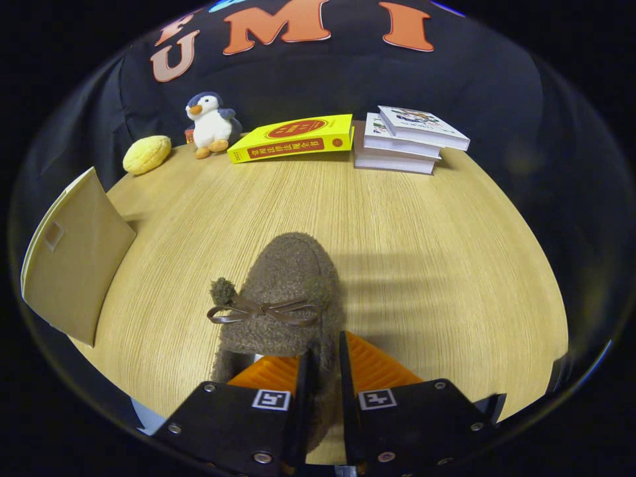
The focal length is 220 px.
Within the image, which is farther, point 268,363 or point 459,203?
point 459,203

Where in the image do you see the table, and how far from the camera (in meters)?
(423, 232), 0.270 meters

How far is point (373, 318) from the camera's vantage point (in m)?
0.192

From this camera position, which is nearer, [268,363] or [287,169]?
[268,363]

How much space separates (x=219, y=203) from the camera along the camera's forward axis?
0.340m

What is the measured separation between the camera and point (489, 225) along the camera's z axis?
273 millimetres

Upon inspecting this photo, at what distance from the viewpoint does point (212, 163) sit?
0.459 metres

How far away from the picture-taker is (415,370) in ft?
0.484

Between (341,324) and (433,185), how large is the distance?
1.051ft

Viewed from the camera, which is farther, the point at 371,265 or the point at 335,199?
the point at 335,199

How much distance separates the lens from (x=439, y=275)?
22.0cm

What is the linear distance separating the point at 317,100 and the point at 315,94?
1.02 inches

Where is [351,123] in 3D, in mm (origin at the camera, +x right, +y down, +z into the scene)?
(70, -285, 404)

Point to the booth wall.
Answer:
(324, 79)

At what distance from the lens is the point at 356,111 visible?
0.582 m

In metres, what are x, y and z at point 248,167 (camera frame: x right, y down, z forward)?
(-0.147, -0.170, 0.418)

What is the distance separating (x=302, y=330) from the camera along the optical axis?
0.123 metres

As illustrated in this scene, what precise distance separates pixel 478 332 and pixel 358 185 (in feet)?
0.987

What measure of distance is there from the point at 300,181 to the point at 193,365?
1.138ft
